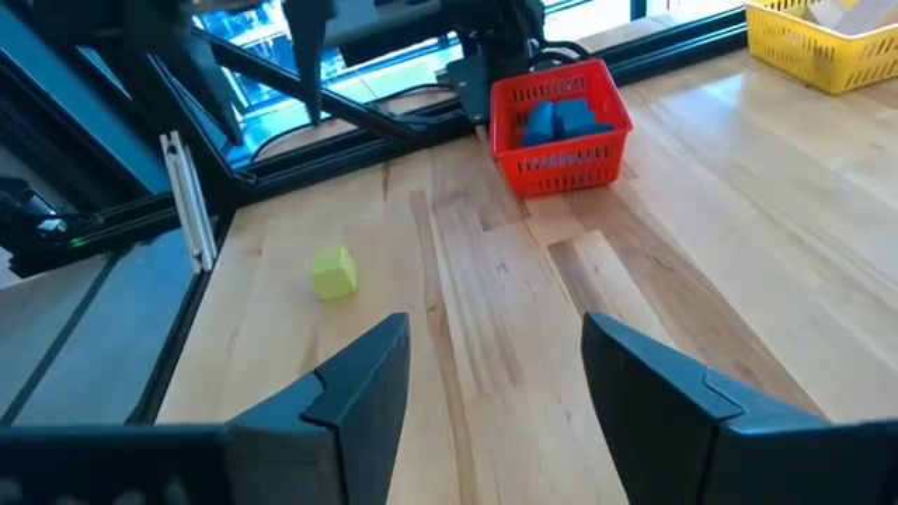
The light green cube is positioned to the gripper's left.
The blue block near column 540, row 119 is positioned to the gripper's right.
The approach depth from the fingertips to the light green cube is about 24 centimetres.
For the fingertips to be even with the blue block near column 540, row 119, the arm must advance 37 centimetres.
